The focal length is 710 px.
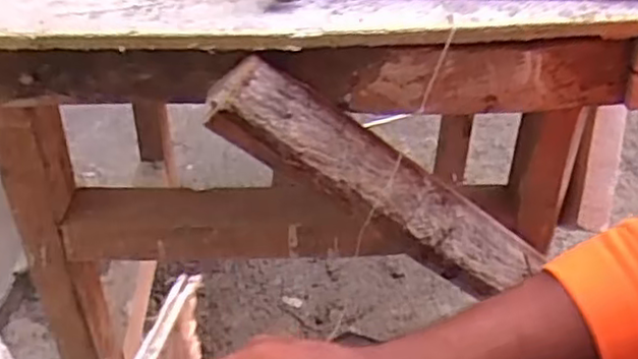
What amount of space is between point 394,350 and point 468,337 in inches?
1.68

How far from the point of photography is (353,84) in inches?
18.87

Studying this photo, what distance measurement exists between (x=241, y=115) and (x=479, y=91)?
0.16m

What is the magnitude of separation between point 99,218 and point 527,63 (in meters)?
0.38

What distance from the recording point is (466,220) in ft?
1.82

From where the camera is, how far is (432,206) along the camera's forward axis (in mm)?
538

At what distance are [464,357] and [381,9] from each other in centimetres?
23.0

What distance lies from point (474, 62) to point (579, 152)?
0.485 feet

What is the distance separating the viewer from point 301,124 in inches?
18.98

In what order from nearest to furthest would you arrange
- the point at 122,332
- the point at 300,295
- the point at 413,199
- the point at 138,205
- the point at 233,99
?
the point at 233,99 → the point at 413,199 → the point at 138,205 → the point at 122,332 → the point at 300,295

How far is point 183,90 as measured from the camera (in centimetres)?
50.2

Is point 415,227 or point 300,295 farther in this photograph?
point 300,295

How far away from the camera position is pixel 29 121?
54.6 cm

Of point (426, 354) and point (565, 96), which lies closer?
point (426, 354)

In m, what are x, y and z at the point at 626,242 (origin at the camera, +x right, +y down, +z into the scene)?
(0.186, 0.038, 0.421)

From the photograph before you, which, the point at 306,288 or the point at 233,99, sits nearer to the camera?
the point at 233,99

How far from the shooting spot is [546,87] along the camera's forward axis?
47.7 centimetres

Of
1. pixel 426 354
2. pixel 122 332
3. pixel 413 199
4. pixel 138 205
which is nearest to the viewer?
pixel 426 354

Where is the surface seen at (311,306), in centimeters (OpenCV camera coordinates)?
(-0.9, 17.6, 99.1)

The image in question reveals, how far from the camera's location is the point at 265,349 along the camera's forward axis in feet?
1.30

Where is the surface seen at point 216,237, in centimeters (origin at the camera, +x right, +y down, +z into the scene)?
(-8.6, 4.9, 60.4)

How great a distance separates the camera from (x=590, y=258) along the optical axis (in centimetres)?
42.3

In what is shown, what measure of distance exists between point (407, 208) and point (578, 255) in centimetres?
14.0
